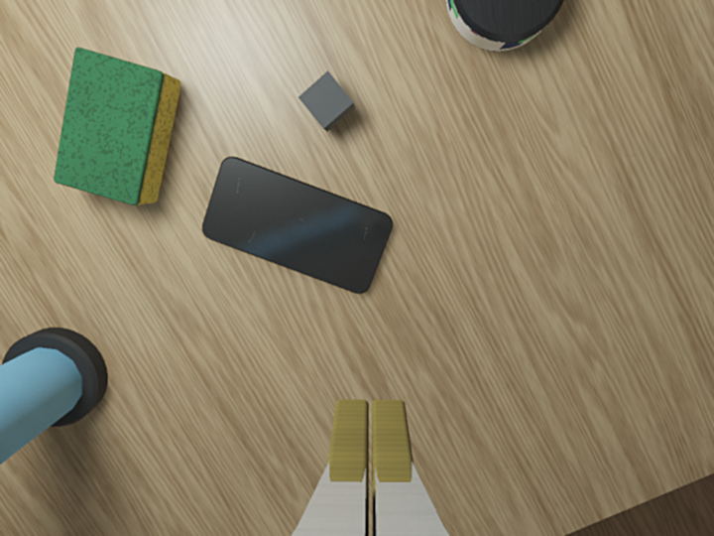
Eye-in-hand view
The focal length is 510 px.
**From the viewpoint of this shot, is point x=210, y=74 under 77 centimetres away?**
Yes

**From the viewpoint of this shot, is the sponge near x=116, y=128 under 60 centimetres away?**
Yes

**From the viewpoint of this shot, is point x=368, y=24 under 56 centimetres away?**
Yes

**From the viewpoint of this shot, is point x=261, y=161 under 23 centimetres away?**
No

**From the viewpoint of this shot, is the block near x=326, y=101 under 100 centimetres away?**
Yes

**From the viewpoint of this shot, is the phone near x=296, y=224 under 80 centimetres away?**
Yes

